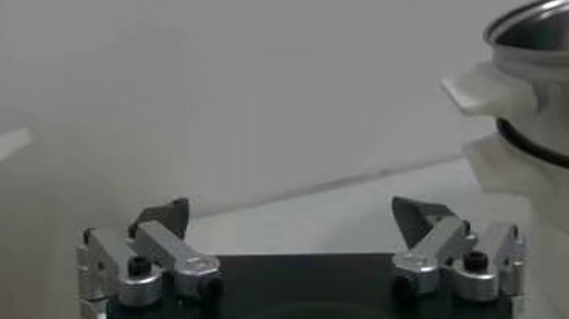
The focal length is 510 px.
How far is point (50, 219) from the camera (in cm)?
78.3
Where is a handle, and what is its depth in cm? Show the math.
Pixel: (484, 91)
Endpoints: (444, 90), (532, 90)
Size in the image = 532 - 444 = 88 px
Real size ≈ 6.1 cm
Distance = focal length · real size / size in the image = 510 · 6.1 / 88 = 35.4 cm
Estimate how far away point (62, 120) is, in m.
0.741
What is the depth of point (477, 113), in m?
0.323
